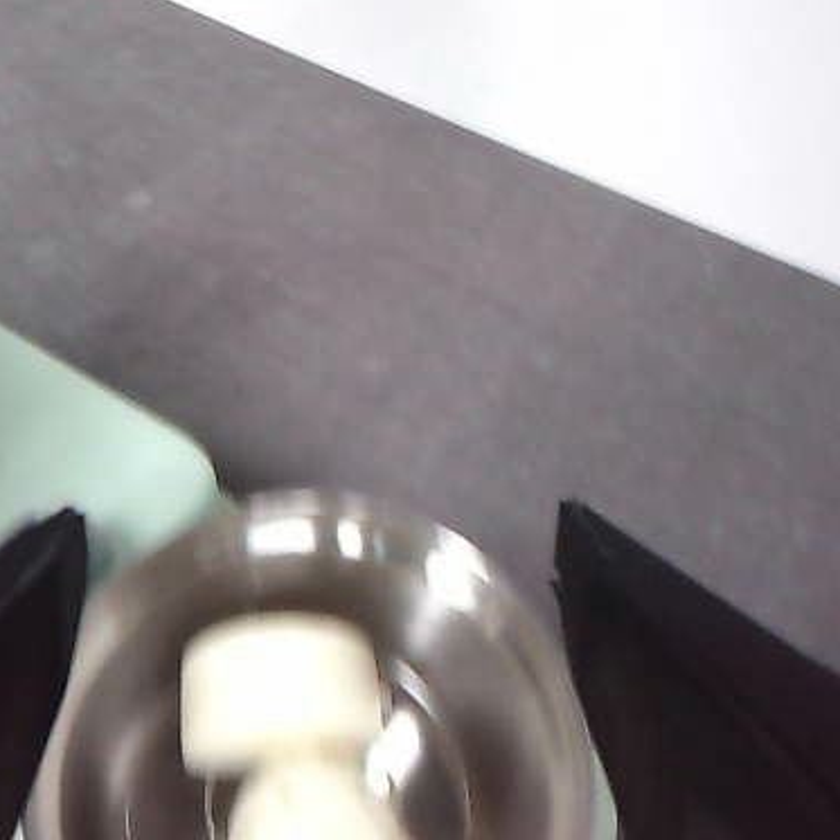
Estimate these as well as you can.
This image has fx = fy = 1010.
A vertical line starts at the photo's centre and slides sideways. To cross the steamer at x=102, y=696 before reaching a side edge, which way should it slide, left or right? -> left
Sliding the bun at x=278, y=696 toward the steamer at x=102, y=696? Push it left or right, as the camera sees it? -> left
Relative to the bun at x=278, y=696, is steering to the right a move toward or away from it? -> away from
